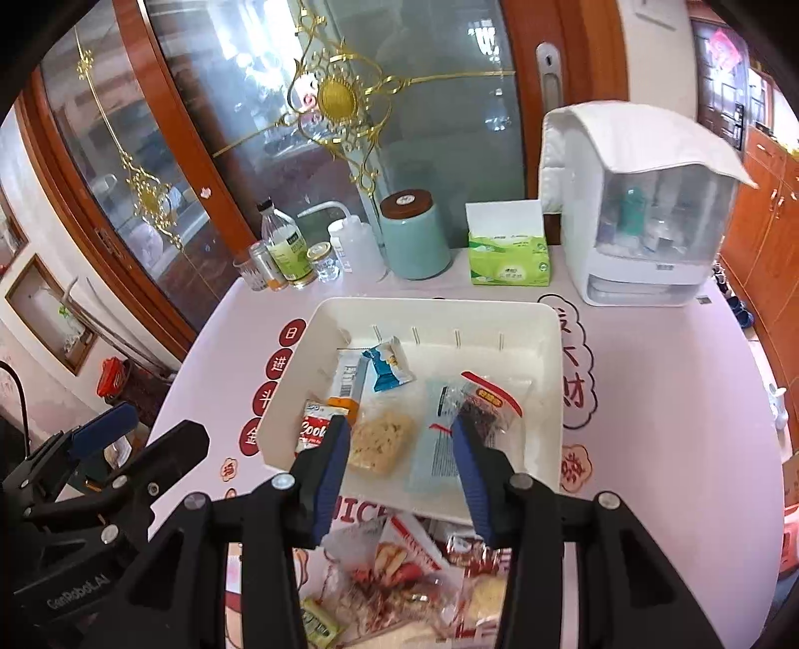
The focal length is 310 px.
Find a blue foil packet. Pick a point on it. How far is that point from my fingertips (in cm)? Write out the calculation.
Where the fingertips would meet: at (403, 427), depth ≈ 12.9 cm
Blue foil packet: at (384, 354), depth ≈ 40.7 cm
Forward = object depth - fingertip depth = 40.7 - 12.9 = 27.8 cm
Right of the fingertips ≈ -2.3 cm
Down from the fingertips ≈ -2.2 cm
Straight-line distance = √(forward² + right² + down²) = √(27.8² + (-2.3)² + (-2.2)²) = 28.0 cm
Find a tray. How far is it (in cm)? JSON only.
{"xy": [495, 341], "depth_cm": 38.8}
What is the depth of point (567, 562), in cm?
21.8
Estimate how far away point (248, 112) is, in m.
0.389
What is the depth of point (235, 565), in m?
0.283
